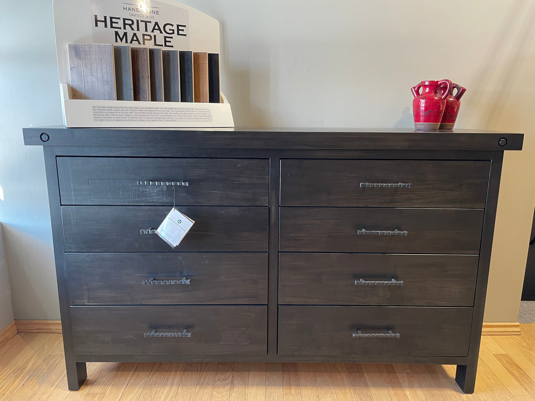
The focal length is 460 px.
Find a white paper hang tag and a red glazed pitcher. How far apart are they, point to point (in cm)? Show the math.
White paper hang tag: at (174, 227), depth ≈ 154.7 cm
Red glazed pitcher: at (429, 104), depth ≈ 169.1 cm
Gap across the image ≈ 101.1 cm
Depth gap = 169.1 − 154.7 = 14.4 cm
Distance = √(gap across the image² + depth gap²) = √(101.1² + 14.4²) = 102.1 cm
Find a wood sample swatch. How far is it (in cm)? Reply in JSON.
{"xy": [92, 71], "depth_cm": 160.7}
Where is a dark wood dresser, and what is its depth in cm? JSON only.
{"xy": [274, 243], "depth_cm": 161.1}
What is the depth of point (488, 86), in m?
1.94
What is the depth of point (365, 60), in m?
1.93
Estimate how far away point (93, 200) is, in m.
1.56
